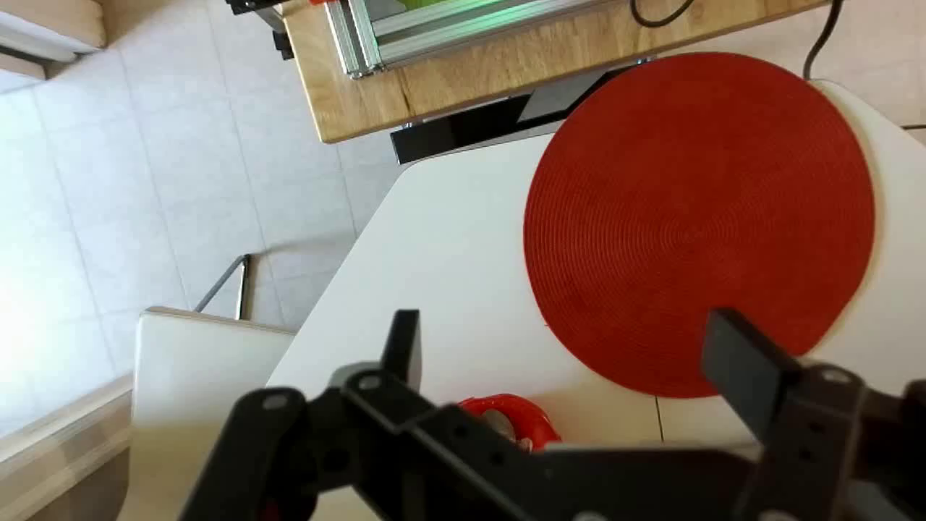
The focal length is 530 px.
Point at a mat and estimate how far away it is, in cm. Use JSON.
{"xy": [695, 225], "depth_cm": 56.6}
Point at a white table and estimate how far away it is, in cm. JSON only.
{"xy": [469, 232], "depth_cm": 58.0}
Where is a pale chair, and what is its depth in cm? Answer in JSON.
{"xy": [209, 355], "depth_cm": 82.4}
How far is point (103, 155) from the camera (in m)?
1.374
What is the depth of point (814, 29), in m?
1.173
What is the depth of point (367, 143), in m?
1.343
